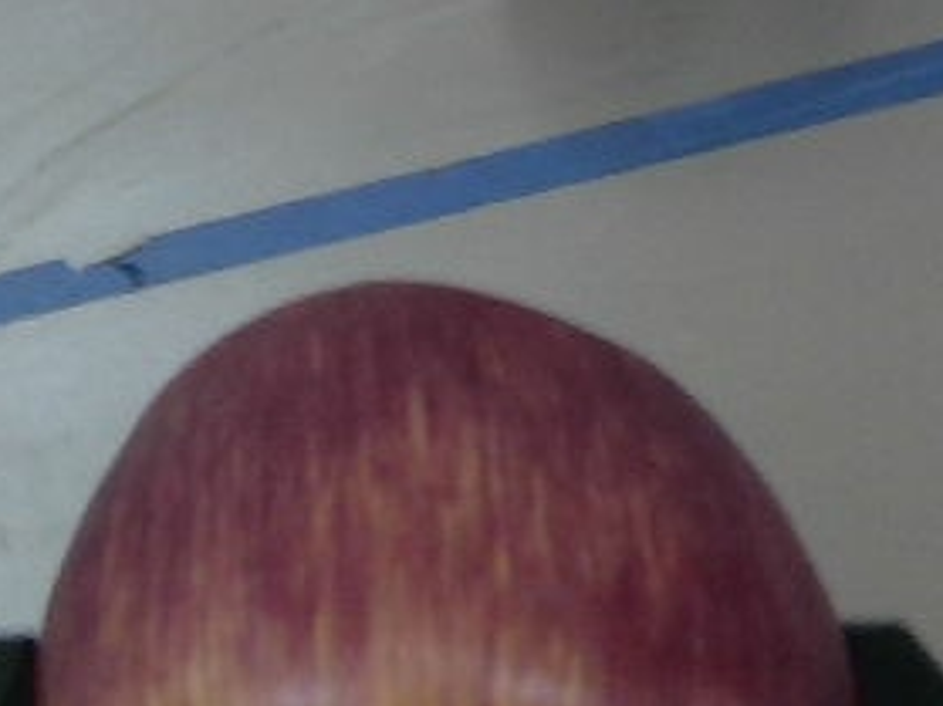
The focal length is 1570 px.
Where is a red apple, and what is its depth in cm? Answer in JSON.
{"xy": [444, 633], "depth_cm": 12.2}
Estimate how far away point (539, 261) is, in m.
0.29
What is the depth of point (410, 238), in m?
0.29
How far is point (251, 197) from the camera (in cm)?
29.0
